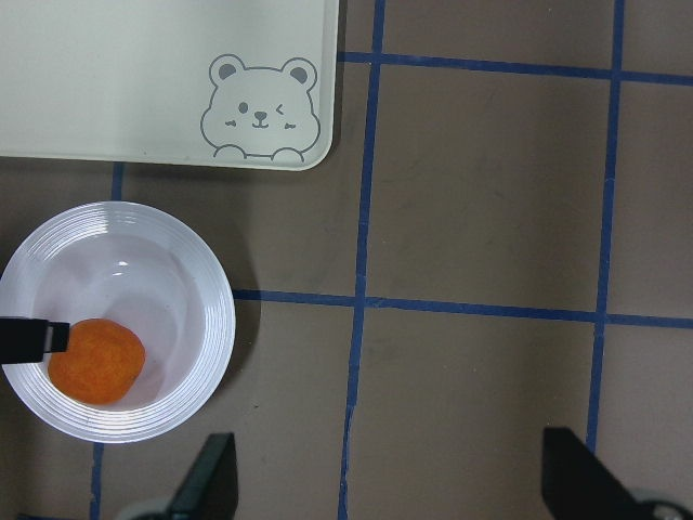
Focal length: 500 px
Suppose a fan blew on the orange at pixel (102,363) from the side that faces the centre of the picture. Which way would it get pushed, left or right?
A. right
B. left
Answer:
B.
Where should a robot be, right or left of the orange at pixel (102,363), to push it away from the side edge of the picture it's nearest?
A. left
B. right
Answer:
A.
